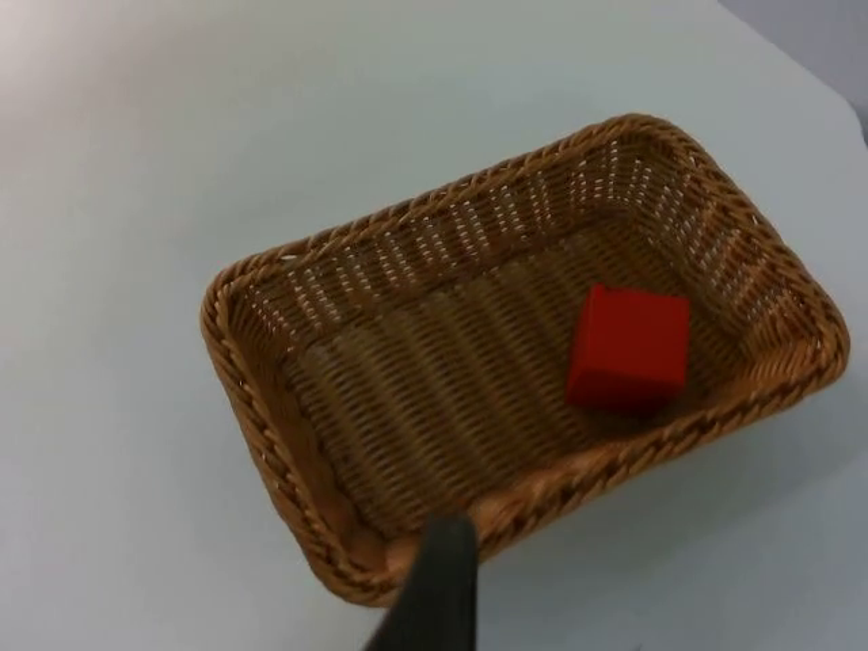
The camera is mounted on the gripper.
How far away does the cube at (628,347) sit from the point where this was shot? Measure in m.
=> 0.404
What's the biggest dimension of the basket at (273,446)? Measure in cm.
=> 29.5
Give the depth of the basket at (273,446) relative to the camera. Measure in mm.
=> 379
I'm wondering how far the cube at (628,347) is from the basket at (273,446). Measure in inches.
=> 6.9
